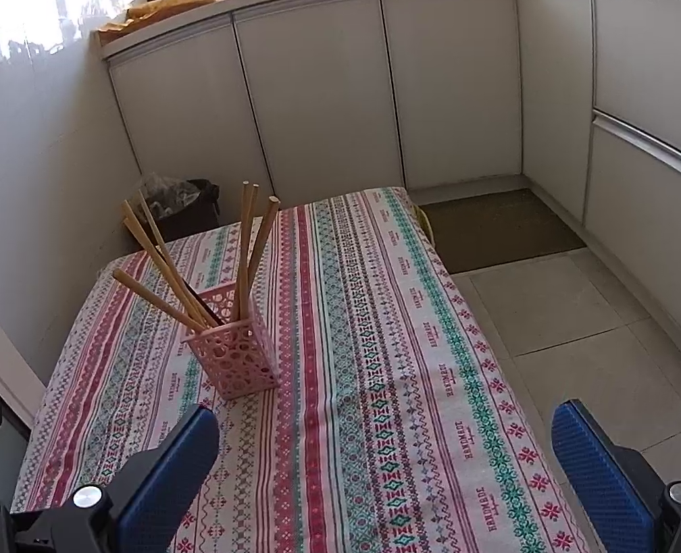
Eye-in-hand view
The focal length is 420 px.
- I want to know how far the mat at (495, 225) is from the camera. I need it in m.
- 1.181 m
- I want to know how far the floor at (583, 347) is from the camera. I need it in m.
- 0.747 m
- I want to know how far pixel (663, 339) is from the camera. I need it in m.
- 0.695 m
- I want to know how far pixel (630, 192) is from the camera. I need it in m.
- 0.711 m
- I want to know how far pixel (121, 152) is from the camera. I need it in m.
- 1.056 m
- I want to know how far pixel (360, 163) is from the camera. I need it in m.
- 1.225 m
